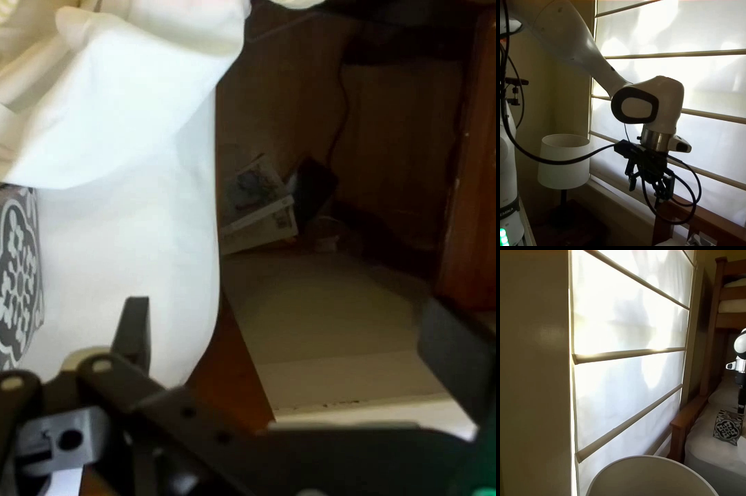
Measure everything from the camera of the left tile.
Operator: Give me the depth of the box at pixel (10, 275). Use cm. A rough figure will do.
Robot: 28
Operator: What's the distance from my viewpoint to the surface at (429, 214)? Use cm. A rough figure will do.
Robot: 128
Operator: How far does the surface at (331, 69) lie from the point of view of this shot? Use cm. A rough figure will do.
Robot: 117
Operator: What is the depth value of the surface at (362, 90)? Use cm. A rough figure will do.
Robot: 119
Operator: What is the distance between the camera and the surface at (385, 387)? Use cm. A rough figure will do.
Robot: 67
